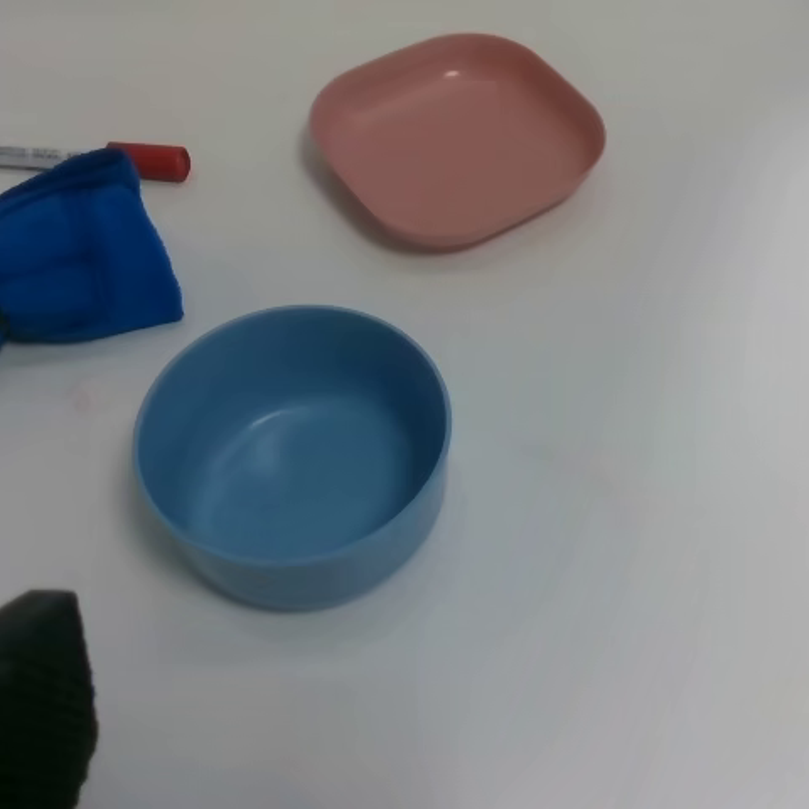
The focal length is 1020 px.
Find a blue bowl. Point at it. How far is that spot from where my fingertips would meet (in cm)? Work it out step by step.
Where the fingertips would meet: at (520, 661), depth ~ 12.0 cm
Blue bowl: at (295, 452), depth ~ 41.5 cm
Forward = object depth - fingertip depth = 41.5 - 12.0 = 29.5 cm
Right of the fingertips ~ -8.5 cm
Down from the fingertips ~ -1.1 cm
Straight-line distance = sqrt(forward**2 + right**2 + down**2) = sqrt(29.5**2 + (-8.5)**2 + (-1.1)**2) = 30.7 cm
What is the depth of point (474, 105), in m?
0.563
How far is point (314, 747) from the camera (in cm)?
34.8
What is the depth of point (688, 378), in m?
0.452
